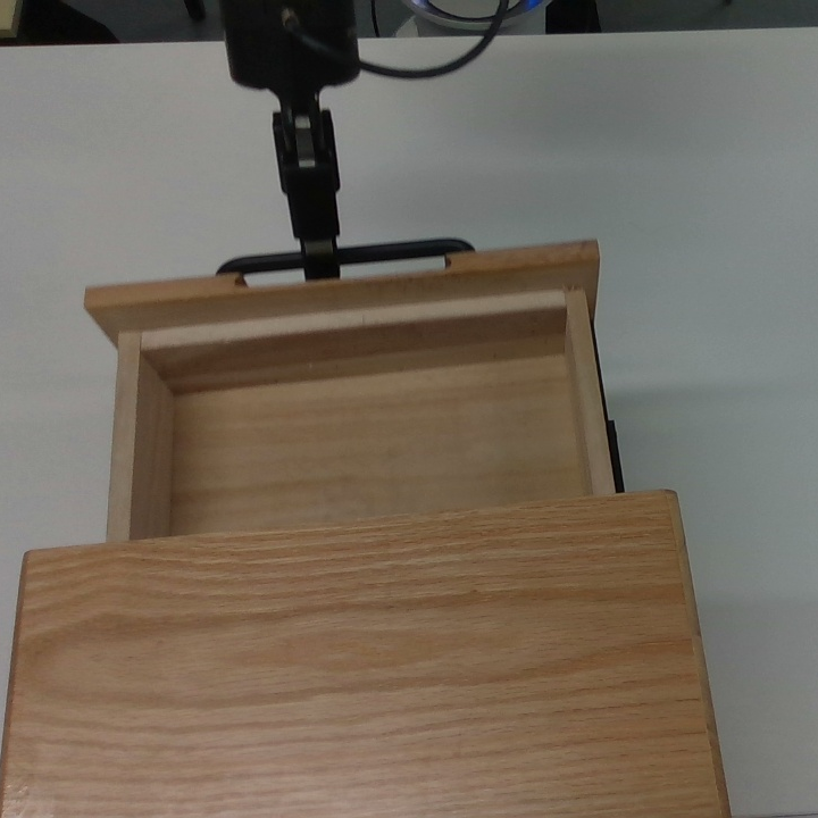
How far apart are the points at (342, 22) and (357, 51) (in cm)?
2.3
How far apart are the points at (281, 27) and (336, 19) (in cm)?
3.2
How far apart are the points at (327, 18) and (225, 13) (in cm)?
5.7
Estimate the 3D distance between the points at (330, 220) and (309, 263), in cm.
4.8
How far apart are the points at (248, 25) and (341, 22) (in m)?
0.050
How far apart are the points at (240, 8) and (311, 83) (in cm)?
5.2
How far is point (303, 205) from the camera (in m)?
0.584
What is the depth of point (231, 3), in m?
0.553
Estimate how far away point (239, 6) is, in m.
0.549
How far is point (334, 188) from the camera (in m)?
0.613
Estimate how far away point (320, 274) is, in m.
0.637
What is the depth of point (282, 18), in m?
0.551
